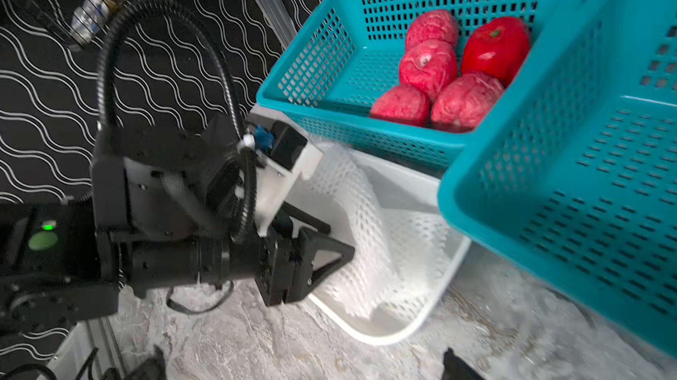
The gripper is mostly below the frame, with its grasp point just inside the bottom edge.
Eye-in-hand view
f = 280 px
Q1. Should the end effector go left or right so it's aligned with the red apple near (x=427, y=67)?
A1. right

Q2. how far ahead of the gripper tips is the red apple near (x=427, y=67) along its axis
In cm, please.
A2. 32.3

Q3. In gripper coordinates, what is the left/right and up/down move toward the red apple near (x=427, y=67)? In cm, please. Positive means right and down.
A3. [14.7, -8.6]

